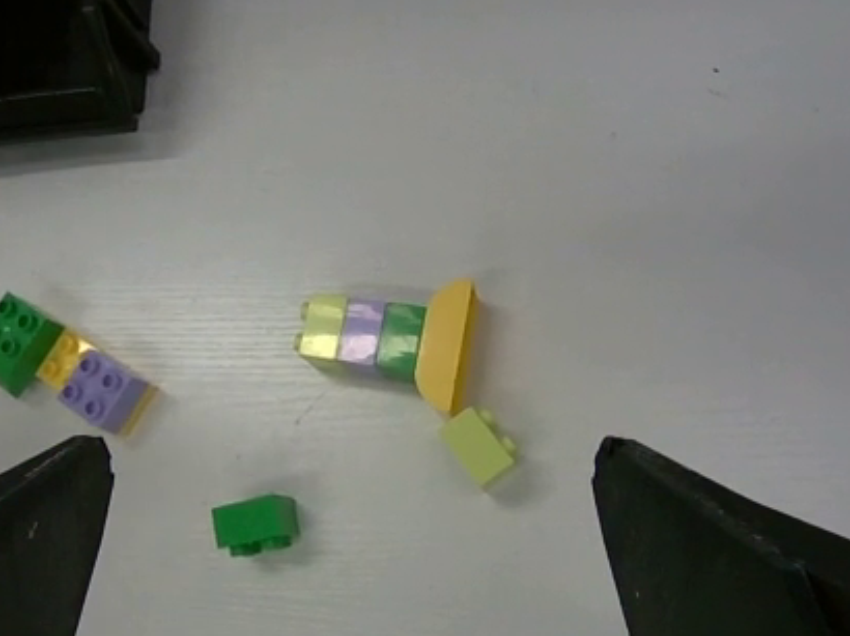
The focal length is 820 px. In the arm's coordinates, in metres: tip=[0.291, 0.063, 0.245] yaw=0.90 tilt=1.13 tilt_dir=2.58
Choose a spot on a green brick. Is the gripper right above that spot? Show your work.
Green brick: pixel (19, 334)
Spot straight below the gripper: (475, 517)
Error right in the picture ≈ -0.232 m
Error up in the picture ≈ 0.096 m
Picture right, in the arm's axes = (cos(yaw), sin(yaw)) = (cos(0.90), sin(0.90)) = (0.622, 0.783)
Picture up, in the arm's axes = (-sin(yaw), cos(yaw)) = (-0.783, 0.622)
Move = error right × picture right + error up × picture up = -0.232 × (0.622, 0.783) + 0.096 × (-0.783, 0.622) = (-0.219, -0.122) m
Target = tip + move = (0.291, 0.063) + (-0.219, -0.122) = (0.072, -0.059) m
Distance to move = √((-0.219)² + (-0.122)²) = 0.251 m
Lined up (within 0.02 m)? 0.251 ≥ 0.02, so no
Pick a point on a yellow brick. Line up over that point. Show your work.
Yellow brick: pixel (482, 448)
Spot straight below the gripper: (475, 517)
Error right in the picture ≈ 0.007 m
Error up in the picture ≈ 0.027 m
Picture right, in the arm's axes = (cos(yaw), sin(yaw)) = (cos(0.90), sin(0.90)) = (0.622, 0.783)
Picture up, in the arm's axes = (-sin(yaw), cos(yaw)) = (-0.783, 0.622)
Move = error right × picture right + error up × picture up = 0.007 × (0.622, 0.783) + 0.027 × (-0.783, 0.622) = (-0.017, 0.022) m
Target = tip + move = (0.291, 0.063) + (-0.017, 0.022) = (0.274, 0.085) m
Distance to move = √((-0.017)² + 0.022²) = 0.028 m
Already lined up (within 0.02 m)? 0.028 ≥ 0.02, so no
